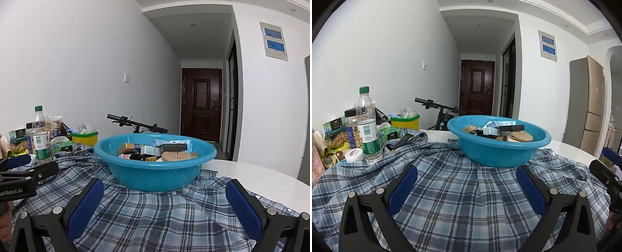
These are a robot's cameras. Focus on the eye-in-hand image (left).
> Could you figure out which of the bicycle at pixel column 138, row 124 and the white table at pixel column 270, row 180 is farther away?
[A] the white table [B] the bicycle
B
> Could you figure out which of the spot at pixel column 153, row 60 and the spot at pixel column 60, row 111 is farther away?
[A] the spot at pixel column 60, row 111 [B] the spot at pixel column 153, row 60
B
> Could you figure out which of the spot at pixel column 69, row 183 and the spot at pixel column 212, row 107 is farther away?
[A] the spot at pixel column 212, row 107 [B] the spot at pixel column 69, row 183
A
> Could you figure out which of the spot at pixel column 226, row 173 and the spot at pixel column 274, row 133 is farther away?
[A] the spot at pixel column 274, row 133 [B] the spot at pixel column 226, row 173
A
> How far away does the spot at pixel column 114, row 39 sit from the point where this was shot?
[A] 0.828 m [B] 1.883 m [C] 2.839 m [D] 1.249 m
D
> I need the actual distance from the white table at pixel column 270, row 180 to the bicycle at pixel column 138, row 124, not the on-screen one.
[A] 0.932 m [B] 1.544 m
A
